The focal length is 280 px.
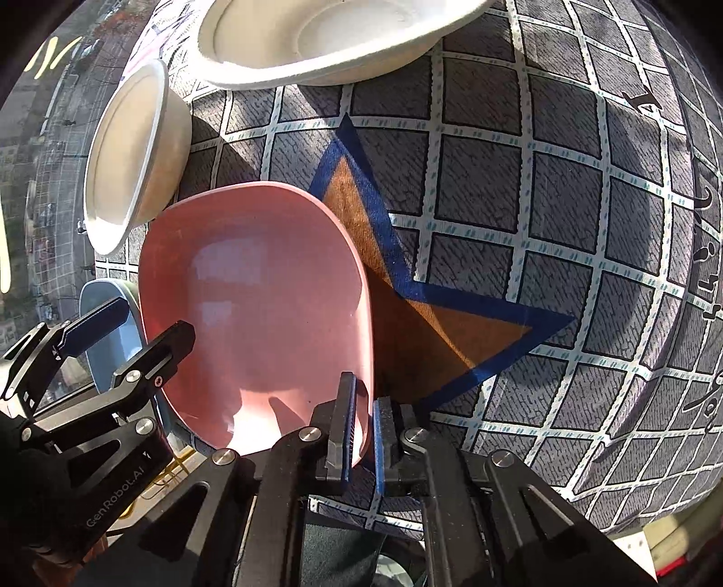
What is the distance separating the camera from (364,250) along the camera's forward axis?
4.38 inches

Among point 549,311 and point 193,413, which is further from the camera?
point 193,413

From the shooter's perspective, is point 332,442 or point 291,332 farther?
point 291,332

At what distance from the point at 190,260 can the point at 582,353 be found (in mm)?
207

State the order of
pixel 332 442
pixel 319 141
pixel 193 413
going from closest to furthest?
pixel 332 442 → pixel 319 141 → pixel 193 413

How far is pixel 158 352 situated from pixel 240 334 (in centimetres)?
4.8

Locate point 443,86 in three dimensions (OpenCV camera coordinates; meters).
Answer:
(0.033, -0.091, 0.084)

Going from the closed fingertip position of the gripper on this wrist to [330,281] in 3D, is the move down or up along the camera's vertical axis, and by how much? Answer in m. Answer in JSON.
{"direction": "up", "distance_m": 0.048}

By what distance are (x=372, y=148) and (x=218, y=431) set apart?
0.580 ft

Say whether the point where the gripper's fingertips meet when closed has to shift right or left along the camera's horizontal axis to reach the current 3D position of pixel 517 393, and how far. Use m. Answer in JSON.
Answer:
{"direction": "right", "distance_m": 0.068}

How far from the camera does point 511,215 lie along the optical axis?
9.1cm

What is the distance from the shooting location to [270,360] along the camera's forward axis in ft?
0.465

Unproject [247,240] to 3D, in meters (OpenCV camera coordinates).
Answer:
(-0.056, -0.033, 0.125)

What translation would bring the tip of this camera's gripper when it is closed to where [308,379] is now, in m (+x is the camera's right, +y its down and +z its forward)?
(-0.029, 0.000, 0.008)

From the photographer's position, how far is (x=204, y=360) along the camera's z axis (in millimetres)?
151

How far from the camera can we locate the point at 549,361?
0.325ft

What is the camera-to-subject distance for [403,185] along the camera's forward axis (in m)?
0.101

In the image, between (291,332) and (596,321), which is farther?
(291,332)

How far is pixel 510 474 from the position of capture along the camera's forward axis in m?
0.058

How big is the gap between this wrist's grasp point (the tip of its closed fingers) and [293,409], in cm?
4.6

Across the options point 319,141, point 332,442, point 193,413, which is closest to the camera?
point 332,442

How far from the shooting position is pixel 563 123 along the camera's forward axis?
0.072 m

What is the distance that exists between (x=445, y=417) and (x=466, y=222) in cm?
8.6

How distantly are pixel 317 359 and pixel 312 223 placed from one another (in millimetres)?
64

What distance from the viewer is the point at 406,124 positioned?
3.68 inches

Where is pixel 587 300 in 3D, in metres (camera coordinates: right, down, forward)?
(0.093, -0.003, 0.088)

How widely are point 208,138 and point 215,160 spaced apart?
0.018m
